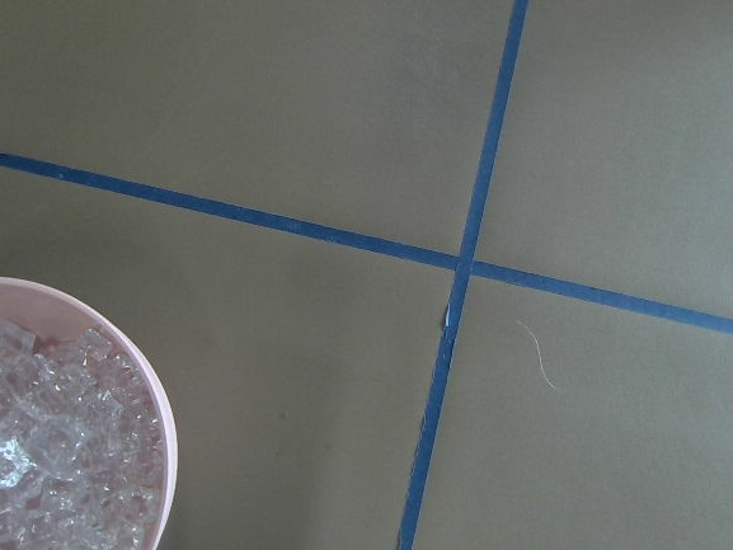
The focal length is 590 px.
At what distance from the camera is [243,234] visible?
405 millimetres

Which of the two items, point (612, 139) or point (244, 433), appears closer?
point (244, 433)

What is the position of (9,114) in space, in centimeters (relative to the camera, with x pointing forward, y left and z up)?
(41.6, 25.4, 11.4)

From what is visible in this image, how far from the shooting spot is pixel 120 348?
0.353 metres

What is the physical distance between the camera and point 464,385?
0.392m

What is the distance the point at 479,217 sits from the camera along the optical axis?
407 mm

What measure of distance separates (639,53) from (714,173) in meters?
0.101

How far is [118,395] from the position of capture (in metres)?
0.351

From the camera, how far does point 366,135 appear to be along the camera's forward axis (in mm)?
415

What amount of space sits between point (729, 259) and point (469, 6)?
0.256 meters

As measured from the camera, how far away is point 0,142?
0.413 m

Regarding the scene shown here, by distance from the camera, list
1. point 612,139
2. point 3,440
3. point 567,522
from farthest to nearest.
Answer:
point 612,139 > point 567,522 > point 3,440

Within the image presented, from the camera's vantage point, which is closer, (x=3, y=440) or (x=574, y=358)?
(x=3, y=440)

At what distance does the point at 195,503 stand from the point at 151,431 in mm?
65

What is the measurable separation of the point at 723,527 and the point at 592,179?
245 mm

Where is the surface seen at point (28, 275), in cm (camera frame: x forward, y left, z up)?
(40.0, 23.1, 0.0)

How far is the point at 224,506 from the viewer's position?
0.381 m

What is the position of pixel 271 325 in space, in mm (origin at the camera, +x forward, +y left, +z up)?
(396, 64, -34)

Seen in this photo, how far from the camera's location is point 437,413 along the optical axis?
0.390 m

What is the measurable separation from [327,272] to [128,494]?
0.594 feet

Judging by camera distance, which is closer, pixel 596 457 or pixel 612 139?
pixel 596 457

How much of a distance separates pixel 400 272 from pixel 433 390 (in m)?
0.082

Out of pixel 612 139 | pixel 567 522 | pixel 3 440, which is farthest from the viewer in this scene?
pixel 612 139
